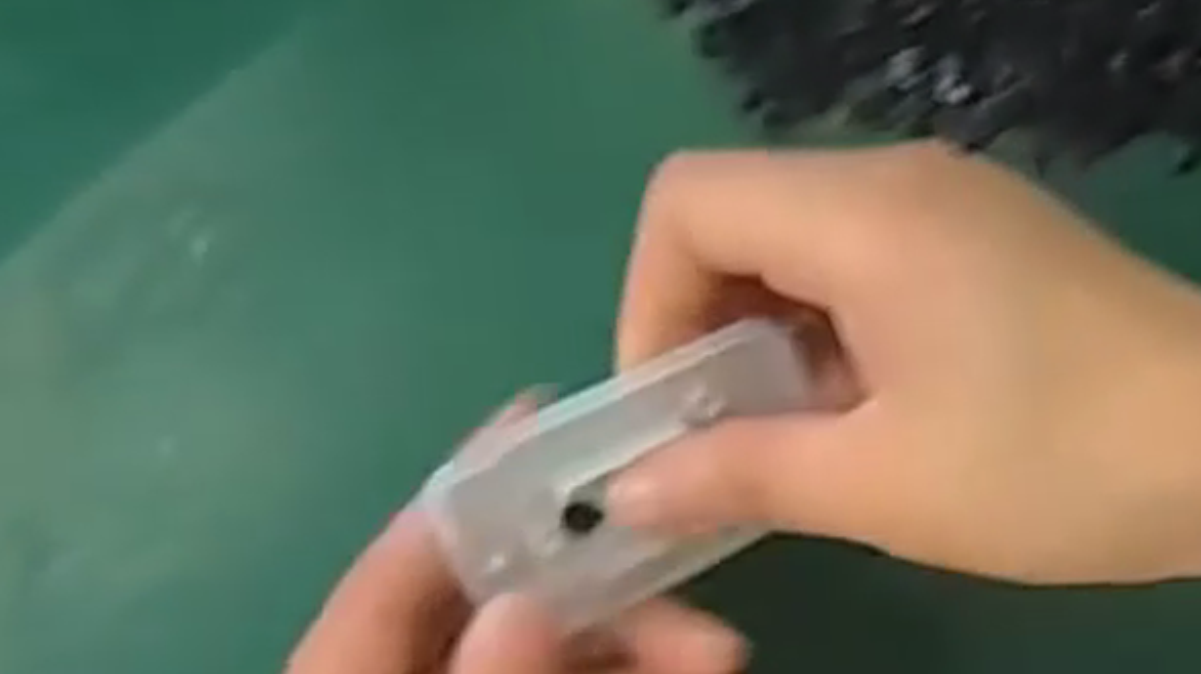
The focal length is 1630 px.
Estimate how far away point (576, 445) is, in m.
0.28
